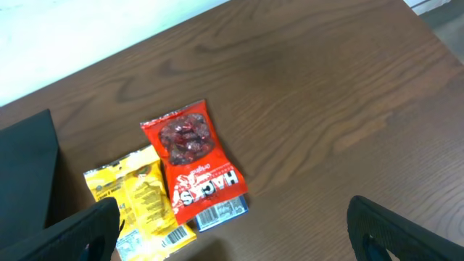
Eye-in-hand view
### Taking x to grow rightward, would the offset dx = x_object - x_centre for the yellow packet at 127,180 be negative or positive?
negative

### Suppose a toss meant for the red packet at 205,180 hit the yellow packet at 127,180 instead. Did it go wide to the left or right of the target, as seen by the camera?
left

